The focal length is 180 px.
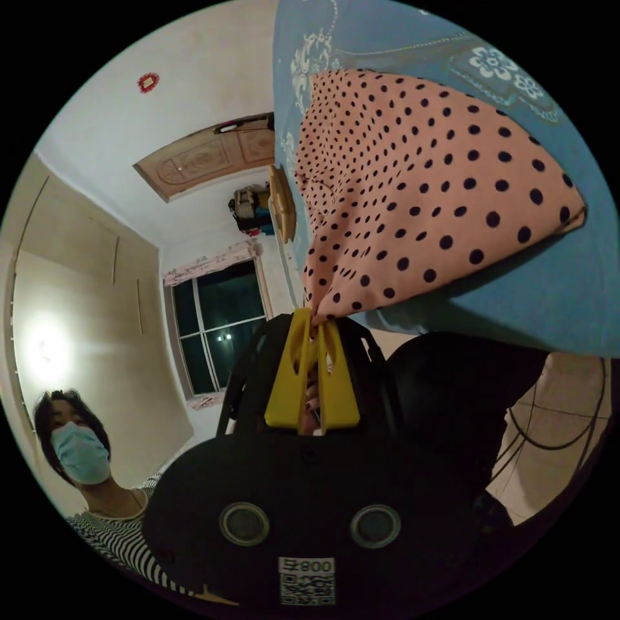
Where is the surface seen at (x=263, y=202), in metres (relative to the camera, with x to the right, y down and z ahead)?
(-0.892, -2.092, 2.879)

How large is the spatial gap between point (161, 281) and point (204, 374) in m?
2.442

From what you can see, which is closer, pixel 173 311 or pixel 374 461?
pixel 374 461

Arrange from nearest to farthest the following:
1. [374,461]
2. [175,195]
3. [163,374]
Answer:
[374,461]
[175,195]
[163,374]

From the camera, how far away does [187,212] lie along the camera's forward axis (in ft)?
9.091

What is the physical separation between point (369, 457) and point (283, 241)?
1.327 metres

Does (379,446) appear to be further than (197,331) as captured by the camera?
No

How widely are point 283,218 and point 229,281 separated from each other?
3.313 metres

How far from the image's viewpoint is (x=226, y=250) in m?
3.465

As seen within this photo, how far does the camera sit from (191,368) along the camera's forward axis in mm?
3674

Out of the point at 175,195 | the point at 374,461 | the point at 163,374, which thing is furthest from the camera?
the point at 163,374

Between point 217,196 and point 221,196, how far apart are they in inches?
3.49

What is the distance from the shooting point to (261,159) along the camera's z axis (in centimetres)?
228.4

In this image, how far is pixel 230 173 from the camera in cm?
237.2

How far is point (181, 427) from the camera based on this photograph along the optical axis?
2.923 m

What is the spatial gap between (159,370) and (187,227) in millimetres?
3152

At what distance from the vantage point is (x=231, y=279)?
376.2cm

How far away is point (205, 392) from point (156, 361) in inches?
54.00

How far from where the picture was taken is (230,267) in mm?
3749

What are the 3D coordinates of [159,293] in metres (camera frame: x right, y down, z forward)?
(-3.583, -0.540, 3.325)

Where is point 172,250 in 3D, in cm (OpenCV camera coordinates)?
(-335.5, -157.7, 342.6)

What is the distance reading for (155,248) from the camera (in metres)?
3.239

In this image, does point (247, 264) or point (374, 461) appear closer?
point (374, 461)
